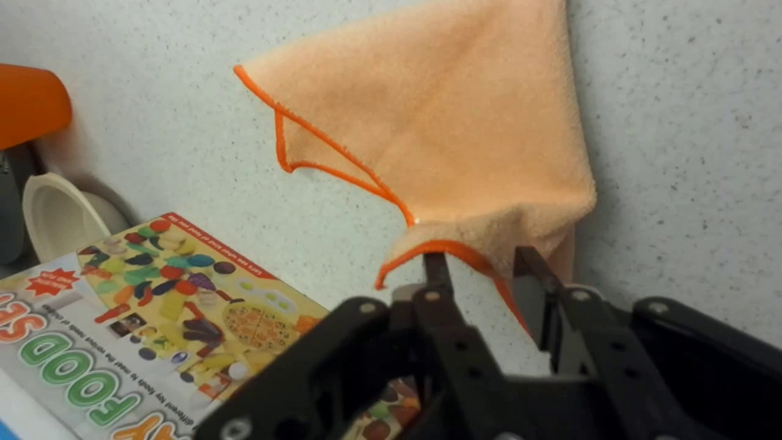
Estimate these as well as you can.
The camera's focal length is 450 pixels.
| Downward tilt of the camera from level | 54 degrees |
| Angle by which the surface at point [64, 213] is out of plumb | 37 degrees |
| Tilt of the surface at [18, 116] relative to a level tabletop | 81 degrees |
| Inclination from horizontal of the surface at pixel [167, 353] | 90 degrees |
